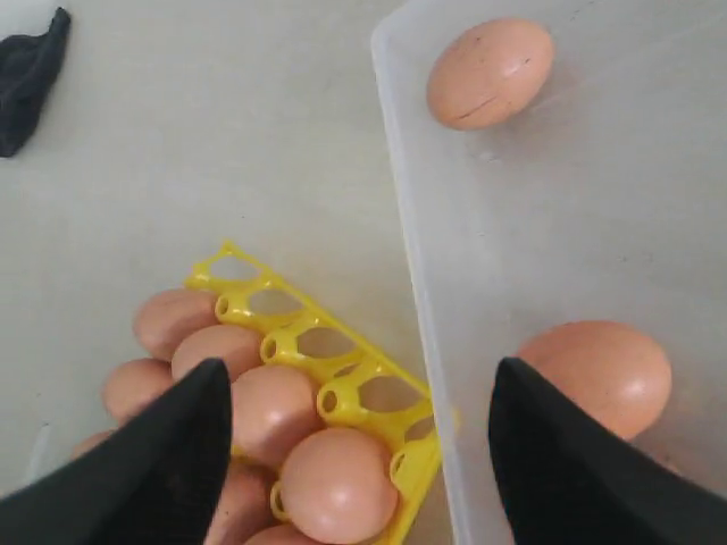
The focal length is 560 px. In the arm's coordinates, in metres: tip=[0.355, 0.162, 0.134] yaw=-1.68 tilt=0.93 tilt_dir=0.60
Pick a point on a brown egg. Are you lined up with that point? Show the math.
Brown egg: pixel (611, 369)
Going straight down, the gripper lands at: (586, 412)
Offset right in the picture ≈ 0.024 m
Offset up in the picture ≈ 0.013 m
Picture right, in the arm's axes = (cos(yaw), sin(yaw)) = (cos(-1.68), sin(-1.68)) = (-0.109, -0.994)
Picture up, in the arm's axes = (-sin(yaw), cos(yaw)) = (0.994, -0.109)
Move = offset right × picture right + offset up × picture up = 0.024 × (-0.109, -0.994) + 0.013 × (0.994, -0.109) = (0.010, -0.025) m
Target = tip + move = (0.355, 0.162) + (0.010, -0.025) = (0.365, 0.137) m
Distance to move = √(0.010² + (-0.025)²) = 0.027 m
Lined up (within 0.02 m)? 0.027 ≥ 0.02, so no
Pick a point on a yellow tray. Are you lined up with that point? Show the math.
Yellow tray: pixel (339, 375)
Going straight down, the gripper lands at: (586, 412)
Offset right in the picture ≈ -0.101 m
Offset up in the picture ≈ 0.016 m
Picture right, in the arm's axes = (cos(yaw), sin(yaw)) = (cos(-1.68), sin(-1.68)) = (-0.109, -0.994)
Picture up, in the arm's axes = (-sin(yaw), cos(yaw)) = (0.994, -0.109)
Move = offset right × picture right + offset up × picture up = -0.101 × (-0.109, -0.994) + 0.016 × (0.994, -0.109) = (0.027, 0.099) m
Target = tip + move = (0.355, 0.162) + (0.027, 0.099) = (0.382, 0.261) m
Distance to move = √(0.027² + 0.099²) = 0.103 m
Lined up (within 0.02 m)? 0.103 ≥ 0.02, so no
